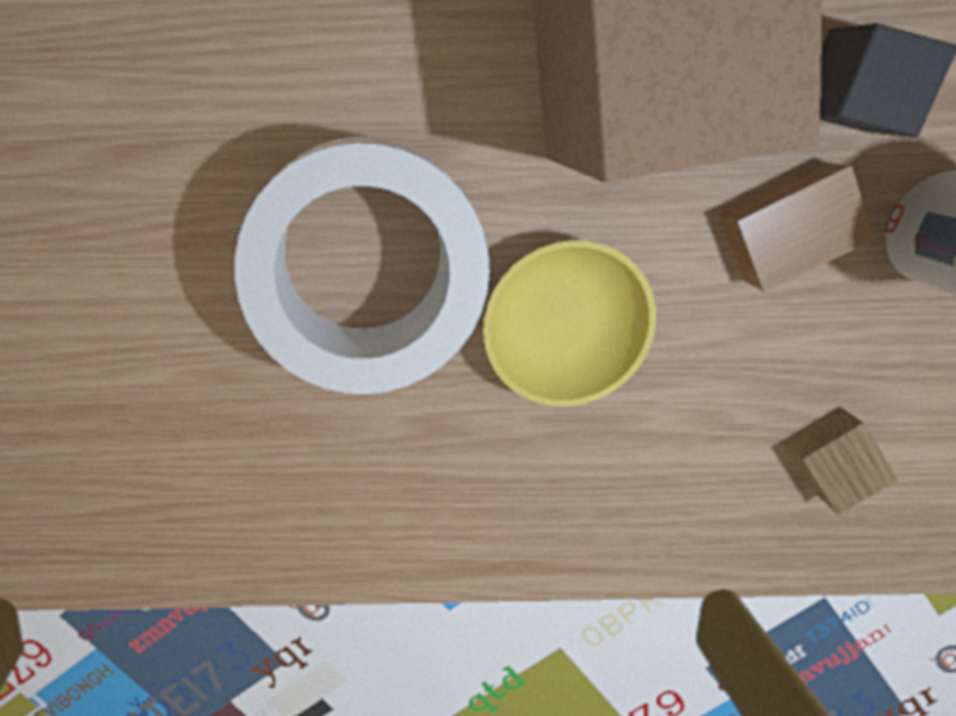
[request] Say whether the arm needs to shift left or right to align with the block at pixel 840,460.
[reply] right
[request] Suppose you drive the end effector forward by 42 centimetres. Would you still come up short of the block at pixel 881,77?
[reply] no
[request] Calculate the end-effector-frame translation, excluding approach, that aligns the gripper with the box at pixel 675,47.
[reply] right 10.6 centimetres, then up 9.3 centimetres
